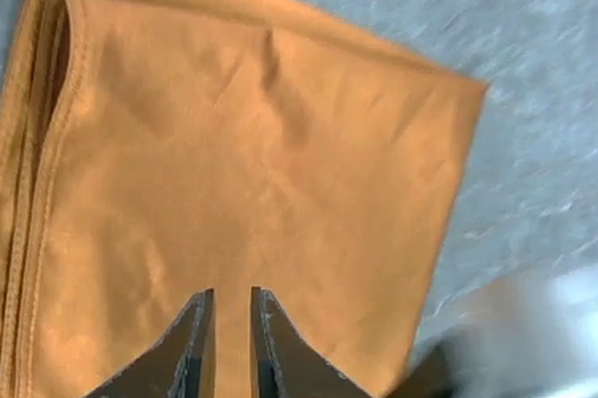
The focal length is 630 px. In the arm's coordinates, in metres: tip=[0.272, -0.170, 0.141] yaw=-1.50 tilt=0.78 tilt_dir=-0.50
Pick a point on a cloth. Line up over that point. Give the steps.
Cloth: pixel (199, 132)
Going straight down, the gripper lands at: (85, 204)
Gap right in the picture ≈ 0.052 m
Gap up in the picture ≈ 0.028 m
Picture right, in the arm's axes = (cos(yaw), sin(yaw)) = (cos(-1.50), sin(-1.50)) = (0.071, -0.997)
Picture up, in the arm's axes = (-sin(yaw), cos(yaw)) = (0.997, 0.071)
Move = gap right * picture right + gap up * picture up = 0.052 * (0.071, -0.997) + 0.028 * (0.997, 0.071) = (0.032, -0.050) m
Target = tip + move = (0.272, -0.170) + (0.032, -0.050) = (0.304, -0.220) m
Distance to move = sqrt(0.032^2 + (-0.050)^2) = 0.059 m
Lined up before moving (within 0.02 m)? 0.059 >= 0.02, so no
